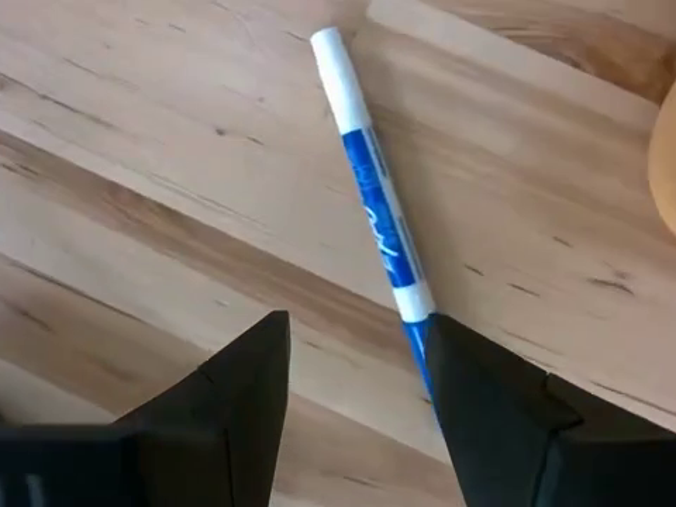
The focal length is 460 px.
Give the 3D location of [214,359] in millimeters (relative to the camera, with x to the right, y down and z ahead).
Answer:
(-21, 18, 77)

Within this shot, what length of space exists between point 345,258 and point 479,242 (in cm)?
4.2

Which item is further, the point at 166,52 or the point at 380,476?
the point at 380,476

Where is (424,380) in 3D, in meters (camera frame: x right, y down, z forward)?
(0.028, 0.041, 0.148)

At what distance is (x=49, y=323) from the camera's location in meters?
0.171

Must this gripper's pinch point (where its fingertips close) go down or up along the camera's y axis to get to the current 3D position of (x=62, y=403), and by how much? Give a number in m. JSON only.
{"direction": "down", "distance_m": 0.041}

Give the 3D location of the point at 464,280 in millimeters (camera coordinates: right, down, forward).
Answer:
(40, 9, 147)

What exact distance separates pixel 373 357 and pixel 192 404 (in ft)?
0.334

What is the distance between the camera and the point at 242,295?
0.519 feet

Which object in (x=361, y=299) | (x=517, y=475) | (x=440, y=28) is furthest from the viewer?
(x=361, y=299)

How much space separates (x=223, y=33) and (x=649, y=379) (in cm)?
17.3

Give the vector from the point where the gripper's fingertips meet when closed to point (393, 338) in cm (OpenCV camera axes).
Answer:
(1.2, 0.9, 4.5)

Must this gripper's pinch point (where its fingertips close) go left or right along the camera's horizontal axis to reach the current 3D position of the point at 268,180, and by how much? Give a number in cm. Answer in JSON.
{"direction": "left", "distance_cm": 2.9}

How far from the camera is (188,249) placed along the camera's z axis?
157mm

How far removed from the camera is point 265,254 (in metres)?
0.154

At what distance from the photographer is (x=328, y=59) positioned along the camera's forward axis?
0.428 feet

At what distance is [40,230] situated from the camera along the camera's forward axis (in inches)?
6.42

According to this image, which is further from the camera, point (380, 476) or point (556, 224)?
point (380, 476)

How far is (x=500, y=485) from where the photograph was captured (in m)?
0.073

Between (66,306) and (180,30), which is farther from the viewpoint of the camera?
(66,306)

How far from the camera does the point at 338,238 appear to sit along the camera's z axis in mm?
149

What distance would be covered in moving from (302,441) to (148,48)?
145 millimetres

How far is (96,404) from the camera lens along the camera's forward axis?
177 mm

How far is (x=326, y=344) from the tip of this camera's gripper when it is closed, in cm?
5.1

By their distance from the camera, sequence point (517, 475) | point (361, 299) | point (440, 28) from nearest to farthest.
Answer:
1. point (517, 475)
2. point (440, 28)
3. point (361, 299)

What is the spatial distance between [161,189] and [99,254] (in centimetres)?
3.5

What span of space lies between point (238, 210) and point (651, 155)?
124 millimetres
